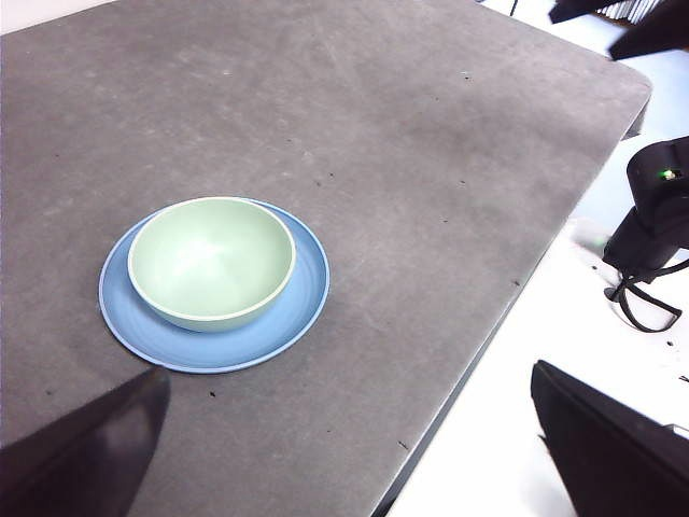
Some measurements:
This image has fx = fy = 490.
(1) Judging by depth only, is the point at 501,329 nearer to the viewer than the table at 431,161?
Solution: yep
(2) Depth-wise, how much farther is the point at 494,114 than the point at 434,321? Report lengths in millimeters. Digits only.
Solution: 257
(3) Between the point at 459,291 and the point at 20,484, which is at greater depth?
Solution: point at 459,291
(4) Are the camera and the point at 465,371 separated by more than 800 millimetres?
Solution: nope
